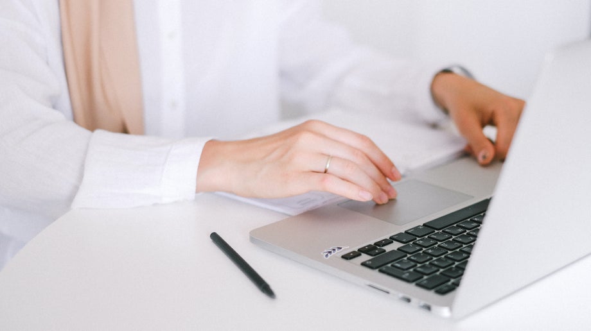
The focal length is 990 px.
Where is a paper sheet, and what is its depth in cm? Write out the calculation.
Position in the image: (387, 136)
Opposite edges: (223, 194), (452, 131)
Apparent size = √((452 − 223)² + (194 − 131)²) = 238 px
True size ≈ 24.2 cm
Distance from the camera = focal length × true size ÷ apparent size = 990 × 24.2 ÷ 238 = 100.7 cm
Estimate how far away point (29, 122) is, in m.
0.92
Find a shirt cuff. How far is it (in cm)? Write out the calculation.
Position in the image: (137, 171)
Opposite edges: (82, 179), (198, 162)
Apparent size = √((198 − 82)² + (179 − 162)²) = 117 px
True size ≈ 10.1 cm
Distance from the camera = focal length × true size ÷ apparent size = 990 × 10.1 ÷ 117 = 85.5 cm
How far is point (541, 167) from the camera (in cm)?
61.9
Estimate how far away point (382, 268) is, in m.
0.70
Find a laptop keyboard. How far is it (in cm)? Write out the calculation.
Position in the image: (428, 250)
Opposite edges: (340, 256), (476, 233)
Apparent size = √((476 − 340)² + (256 − 233)²) = 138 px
True size ≈ 10.0 cm
Distance from the camera = focal length × true size ÷ apparent size = 990 × 10.0 ÷ 138 = 71.7 cm
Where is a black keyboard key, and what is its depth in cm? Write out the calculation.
Position in the image: (458, 215)
Opposite edges: (423, 224), (489, 201)
Apparent size = √((489 − 423)² + (224 − 201)²) = 70 px
True size ≈ 5.6 cm
Distance from the camera = focal length × true size ÷ apparent size = 990 × 5.6 ÷ 70 = 79.2 cm
